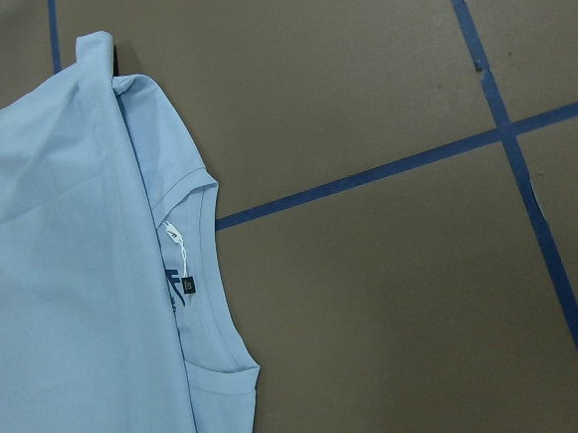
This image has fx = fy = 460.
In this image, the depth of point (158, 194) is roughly 428 millimetres.
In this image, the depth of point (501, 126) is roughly 335 millimetres.
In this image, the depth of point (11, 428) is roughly 439 millimetres.
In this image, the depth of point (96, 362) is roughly 419 millimetres.
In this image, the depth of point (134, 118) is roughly 452 millimetres.
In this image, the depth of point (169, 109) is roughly 439 millimetres.
